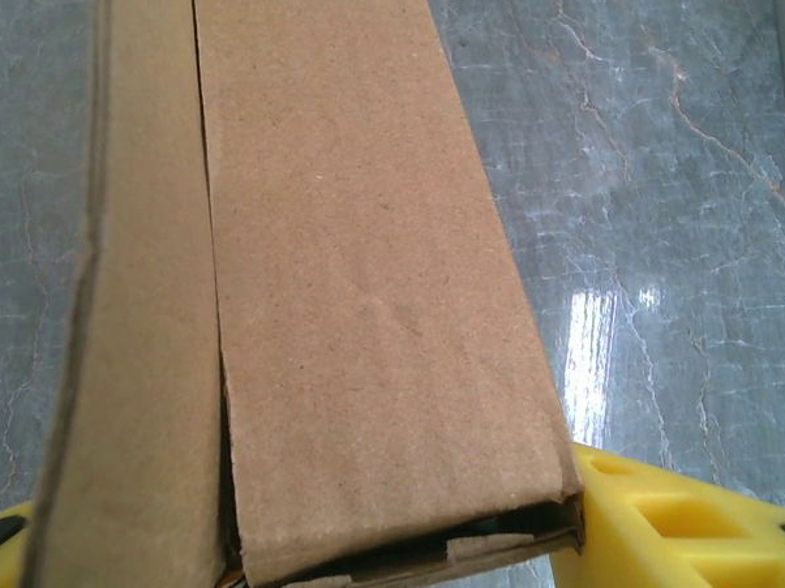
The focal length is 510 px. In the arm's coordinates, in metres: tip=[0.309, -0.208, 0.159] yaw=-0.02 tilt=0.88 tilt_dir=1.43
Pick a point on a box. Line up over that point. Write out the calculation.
Box: at (346, 288)
Going straight down, the gripper lands at: (397, 466)
Error right in the picture: about -0.010 m
Error up in the picture: about 0.025 m
Picture right, in the arm's axes = (cos(yaw), sin(yaw)) = (cos(-0.02), sin(-0.02)) = (1.000, -0.020)
Picture up, in the arm's axes = (-sin(yaw), cos(yaw)) = (0.020, 1.000)
Move = error right * picture right + error up * picture up = -0.010 * (1.000, -0.020) + 0.025 * (0.020, 1.000) = (-0.009, 0.025) m
New position = tip + move = (0.309, -0.208) + (-0.009, 0.025) = (0.300, -0.183) m
Distance to move = sqrt((-0.009)^2 + 0.025^2) = 0.027 m
Already lined up (within 0.02 m)? 0.027 >= 0.02, so no
